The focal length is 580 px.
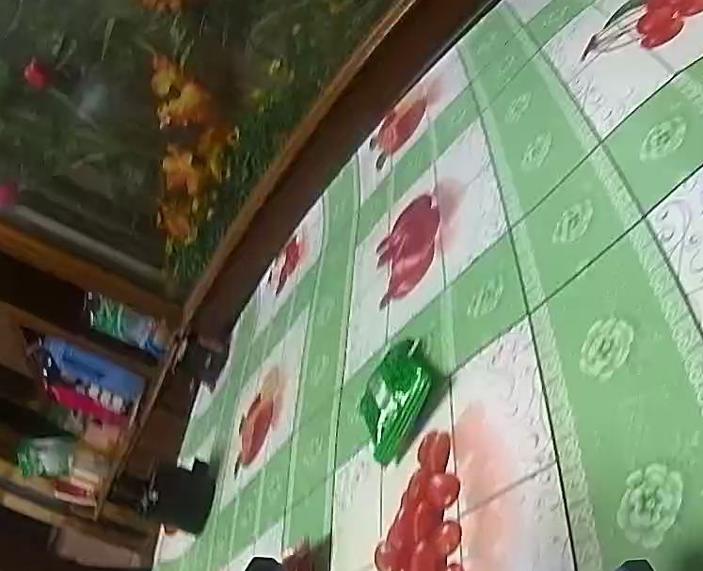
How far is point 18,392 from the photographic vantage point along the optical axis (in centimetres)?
212.3

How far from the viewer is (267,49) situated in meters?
1.22

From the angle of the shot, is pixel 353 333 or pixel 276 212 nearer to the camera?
pixel 353 333

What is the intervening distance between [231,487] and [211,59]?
1.04m

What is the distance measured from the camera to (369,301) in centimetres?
37.2

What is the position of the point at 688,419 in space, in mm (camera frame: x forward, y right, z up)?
(132, 89, -33)

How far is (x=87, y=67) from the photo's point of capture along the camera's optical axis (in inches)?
47.25

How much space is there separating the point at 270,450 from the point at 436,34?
3.138 ft

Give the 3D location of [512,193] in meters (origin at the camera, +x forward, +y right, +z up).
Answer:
(0.278, 0.078, 0.048)

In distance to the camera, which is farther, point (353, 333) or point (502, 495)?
point (353, 333)

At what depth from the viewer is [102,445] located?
6.544 ft

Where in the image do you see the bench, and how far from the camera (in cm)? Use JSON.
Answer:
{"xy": [665, 353], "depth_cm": 15.1}

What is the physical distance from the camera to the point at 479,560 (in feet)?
0.57

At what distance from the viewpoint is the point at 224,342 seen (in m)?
0.71

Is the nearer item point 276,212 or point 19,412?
point 276,212

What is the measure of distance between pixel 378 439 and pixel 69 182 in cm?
143.9

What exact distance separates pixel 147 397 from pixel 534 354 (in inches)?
63.14

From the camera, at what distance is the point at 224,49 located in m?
1.20

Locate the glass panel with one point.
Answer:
(52,4)
